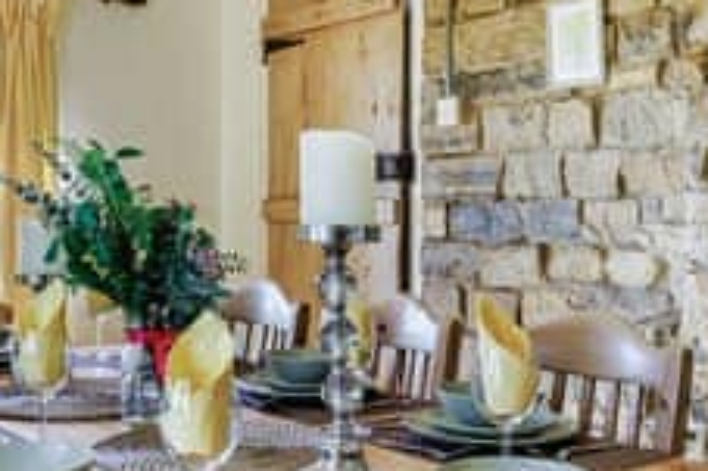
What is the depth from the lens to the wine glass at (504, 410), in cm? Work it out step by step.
Edges: (531, 373), (499, 455)
Real size across the line of sight ≈ 12.2 cm
Size in pixels = √((531 - 499)² + (455 - 373)²) = 88 px
Focal length ≈ 980 px
Depth = focal length · real size / size in pixels = 980 · 12.2 / 88 = 135.9 cm
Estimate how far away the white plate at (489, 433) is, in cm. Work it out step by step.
Edges: (404, 424), (574, 430)
Real size across the line of sight ≈ 27.9 cm
Size in pixels = √((574 - 404)² + (430 - 424)²) = 170 px
Depth = focal length · real size / size in pixels = 980 · 27.9 / 170 = 160.8 cm
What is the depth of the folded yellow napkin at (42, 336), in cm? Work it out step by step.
Edges: (46, 284), (40, 392)
Real size across the line of sight ≈ 18.2 cm
Size in pixels = √((46 - 40)² + (392 - 284)²) = 108 px
Depth = focal length · real size / size in pixels = 980 · 18.2 / 108 = 165.1 cm
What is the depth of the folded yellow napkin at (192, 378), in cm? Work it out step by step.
Edges: (202, 312), (199, 462)
Real size across the line of sight ≈ 17.1 cm
Size in pixels = √((202 - 199)² + (462 - 312)²) = 150 px
Depth = focal length · real size / size in pixels = 980 · 17.1 / 150 = 111.7 cm
